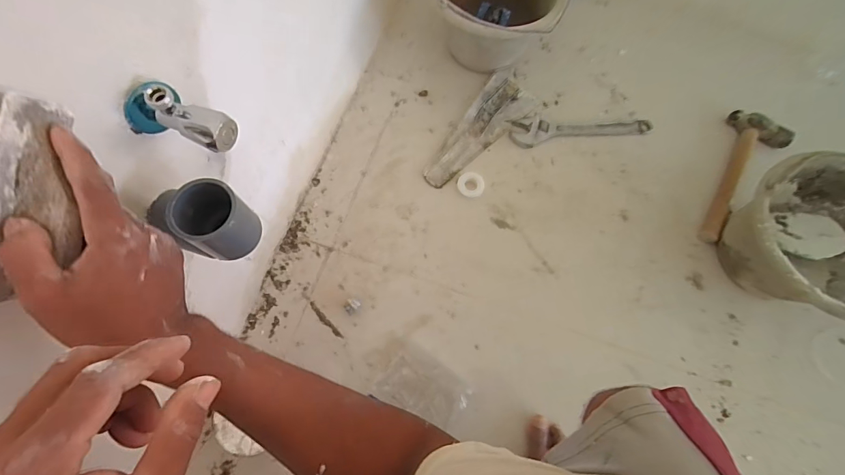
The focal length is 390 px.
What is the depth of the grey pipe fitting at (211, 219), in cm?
35.2
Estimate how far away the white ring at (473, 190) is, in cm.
73.9
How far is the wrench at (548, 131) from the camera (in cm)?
80.3
